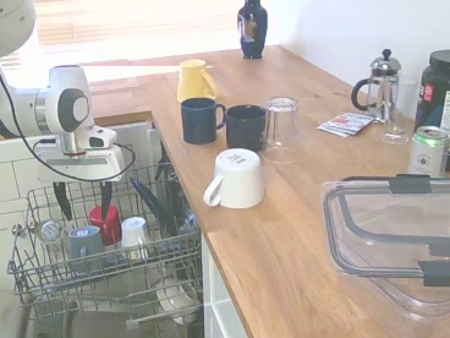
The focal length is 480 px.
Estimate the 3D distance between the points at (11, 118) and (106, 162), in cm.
22.3
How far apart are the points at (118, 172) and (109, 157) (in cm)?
3.7
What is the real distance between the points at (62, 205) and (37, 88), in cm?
29.7
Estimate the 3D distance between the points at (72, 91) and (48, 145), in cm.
19.2
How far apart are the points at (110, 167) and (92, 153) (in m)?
0.049
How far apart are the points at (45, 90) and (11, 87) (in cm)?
7.6
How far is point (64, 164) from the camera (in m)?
1.056
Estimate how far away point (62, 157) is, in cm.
105.5
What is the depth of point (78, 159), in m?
1.050
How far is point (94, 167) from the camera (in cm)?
104.4
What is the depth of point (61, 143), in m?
1.019
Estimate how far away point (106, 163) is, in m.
1.037
